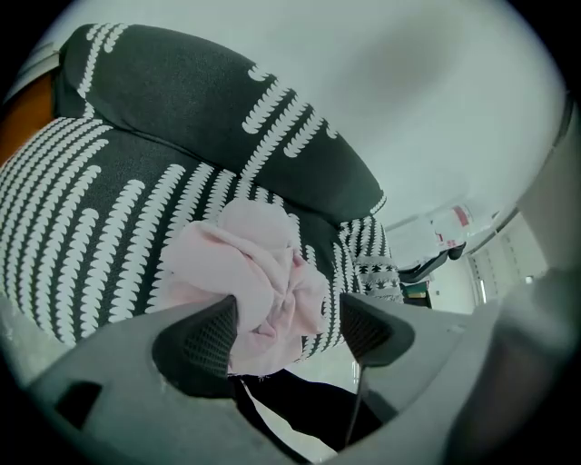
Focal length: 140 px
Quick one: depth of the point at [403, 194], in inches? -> 25.5
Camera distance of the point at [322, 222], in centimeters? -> 61.0
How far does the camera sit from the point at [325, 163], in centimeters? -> 43.1
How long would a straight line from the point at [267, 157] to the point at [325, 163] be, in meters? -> 0.194
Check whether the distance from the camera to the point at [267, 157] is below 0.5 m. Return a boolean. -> true
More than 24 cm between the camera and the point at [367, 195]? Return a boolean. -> true
